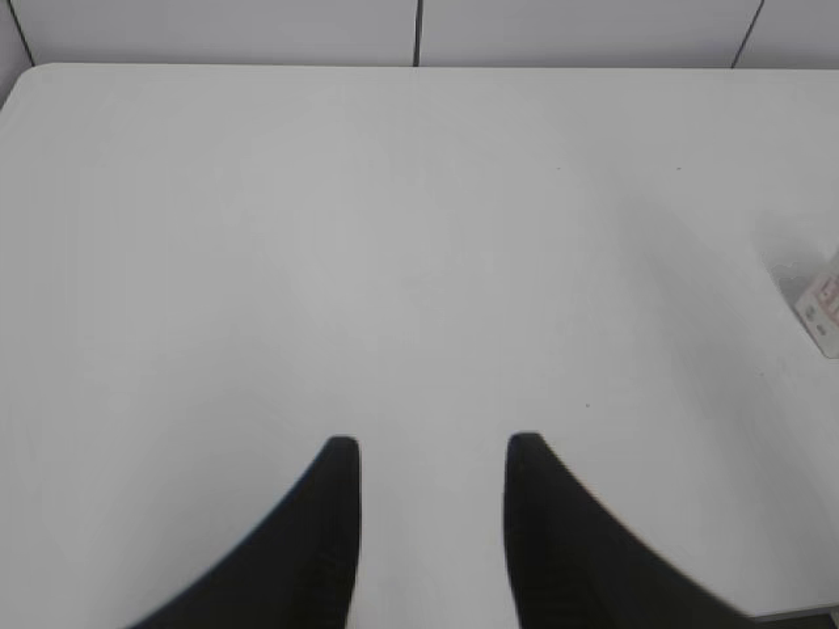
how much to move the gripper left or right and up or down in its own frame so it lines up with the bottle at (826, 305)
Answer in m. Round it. Shift 0.27 m right and 0.09 m down.
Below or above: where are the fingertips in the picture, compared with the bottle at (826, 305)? In the picture, the fingertips are below the bottle at (826, 305).
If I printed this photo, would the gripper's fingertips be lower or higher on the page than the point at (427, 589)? The gripper's fingertips are higher in the photo.
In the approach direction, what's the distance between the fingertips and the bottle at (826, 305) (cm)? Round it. Approx. 31 cm.
